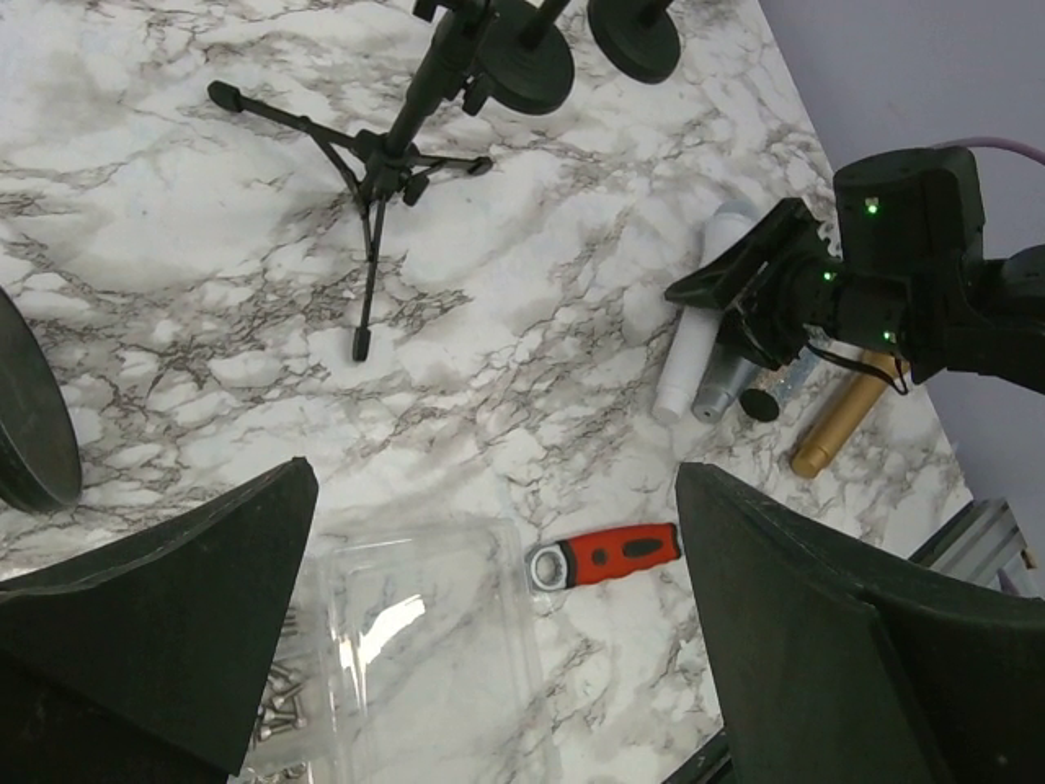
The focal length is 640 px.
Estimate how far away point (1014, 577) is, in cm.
75.4
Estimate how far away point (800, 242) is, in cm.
46.5
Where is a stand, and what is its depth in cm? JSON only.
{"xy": [397, 167], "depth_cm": 38.7}
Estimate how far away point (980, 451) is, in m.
0.778
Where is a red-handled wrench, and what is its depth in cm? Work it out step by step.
Pixel: (585, 559)
Opposite edges: (598, 531), (608, 579)
Span in pixels = sqrt((608 - 598)^2 + (579 - 531)^2) = 49 px
Real span ≈ 3.4 cm
Depth = focal length * real span / span in pixels = 640 * 3.4 / 49 = 44.4 cm
